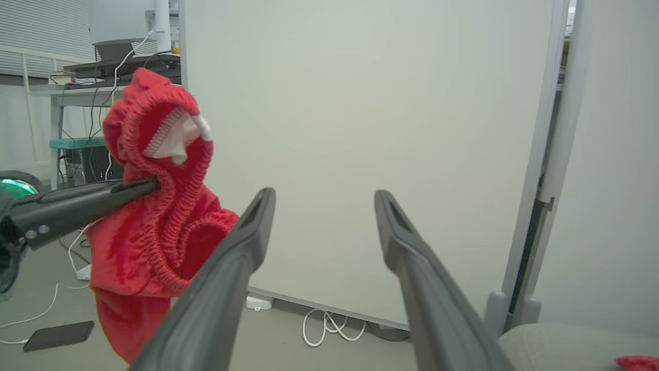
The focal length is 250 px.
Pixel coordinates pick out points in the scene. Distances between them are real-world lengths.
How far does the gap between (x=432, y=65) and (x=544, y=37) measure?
0.753 ft

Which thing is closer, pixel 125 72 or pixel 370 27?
pixel 370 27

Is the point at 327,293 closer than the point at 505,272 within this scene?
No

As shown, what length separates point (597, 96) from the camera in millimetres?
495

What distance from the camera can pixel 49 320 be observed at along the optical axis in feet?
2.54

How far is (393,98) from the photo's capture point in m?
0.62

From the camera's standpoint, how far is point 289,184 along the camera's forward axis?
2.497ft

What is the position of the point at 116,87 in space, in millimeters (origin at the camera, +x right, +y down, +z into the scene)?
(-841, -390, 977)

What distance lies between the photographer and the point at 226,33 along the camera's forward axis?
0.72m

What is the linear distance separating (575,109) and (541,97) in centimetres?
7.3

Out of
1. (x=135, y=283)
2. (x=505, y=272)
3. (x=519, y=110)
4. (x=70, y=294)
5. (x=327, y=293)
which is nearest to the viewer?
(x=135, y=283)

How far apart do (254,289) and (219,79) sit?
70.7 cm

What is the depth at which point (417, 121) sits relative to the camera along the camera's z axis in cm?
61.9

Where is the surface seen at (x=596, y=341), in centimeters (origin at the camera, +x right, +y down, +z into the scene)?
(40.0, 23.3, 34.3)

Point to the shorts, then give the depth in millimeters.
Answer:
(155,217), 160 millimeters

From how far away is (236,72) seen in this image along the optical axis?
737 millimetres

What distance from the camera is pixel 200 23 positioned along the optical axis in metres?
0.74

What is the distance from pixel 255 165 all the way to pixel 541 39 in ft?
2.53
